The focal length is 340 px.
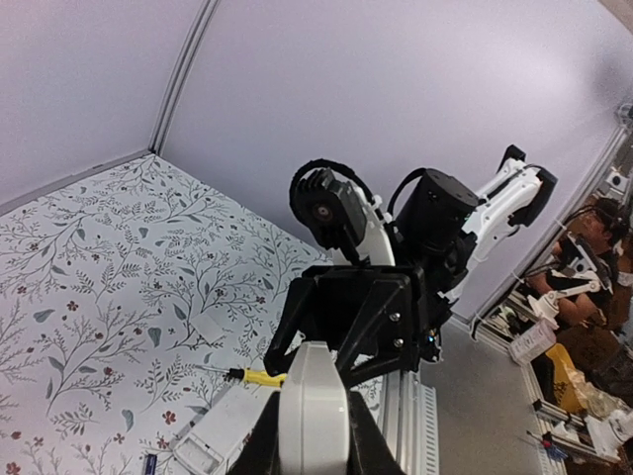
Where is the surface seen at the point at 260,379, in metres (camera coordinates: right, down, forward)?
(-0.073, 0.201, 0.432)

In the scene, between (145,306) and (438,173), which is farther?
(145,306)

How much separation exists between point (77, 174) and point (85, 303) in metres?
0.34

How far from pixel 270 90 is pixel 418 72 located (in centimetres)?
34.2

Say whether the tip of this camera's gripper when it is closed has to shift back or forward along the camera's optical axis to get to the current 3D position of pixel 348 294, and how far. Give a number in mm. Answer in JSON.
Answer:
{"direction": "forward", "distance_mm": 149}

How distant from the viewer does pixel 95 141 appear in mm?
612

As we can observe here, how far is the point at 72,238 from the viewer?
1.497 feet

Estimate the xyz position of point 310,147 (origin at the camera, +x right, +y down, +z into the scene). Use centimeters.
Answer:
(-0.9, -20.0, 77.4)

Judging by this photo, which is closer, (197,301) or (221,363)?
(221,363)

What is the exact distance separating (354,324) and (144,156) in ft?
2.53

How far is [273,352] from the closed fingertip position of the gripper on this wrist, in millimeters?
120

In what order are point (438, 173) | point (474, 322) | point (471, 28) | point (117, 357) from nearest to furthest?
1. point (438, 173)
2. point (117, 357)
3. point (471, 28)
4. point (474, 322)

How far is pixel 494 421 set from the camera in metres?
0.58

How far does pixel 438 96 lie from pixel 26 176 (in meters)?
0.85

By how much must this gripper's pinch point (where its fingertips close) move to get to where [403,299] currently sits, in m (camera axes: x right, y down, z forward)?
(0.057, -0.009, 0.117)

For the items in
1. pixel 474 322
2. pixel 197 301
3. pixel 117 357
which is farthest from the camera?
pixel 474 322

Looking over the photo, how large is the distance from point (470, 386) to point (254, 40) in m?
0.94

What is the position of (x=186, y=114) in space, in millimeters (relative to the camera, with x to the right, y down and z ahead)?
(-336, -314, 811)

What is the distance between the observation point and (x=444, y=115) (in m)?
0.67

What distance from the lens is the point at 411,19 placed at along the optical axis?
1.997 feet

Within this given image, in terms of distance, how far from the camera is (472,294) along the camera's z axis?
2.754ft

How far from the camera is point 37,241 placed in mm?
407

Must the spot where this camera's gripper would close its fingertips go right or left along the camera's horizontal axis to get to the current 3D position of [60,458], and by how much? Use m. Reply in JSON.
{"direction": "left", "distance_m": 0.257}

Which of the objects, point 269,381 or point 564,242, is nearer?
point 269,381

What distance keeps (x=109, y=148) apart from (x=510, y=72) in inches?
36.56

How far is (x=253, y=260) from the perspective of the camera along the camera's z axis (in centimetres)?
65.8

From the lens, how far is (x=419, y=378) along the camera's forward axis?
596mm
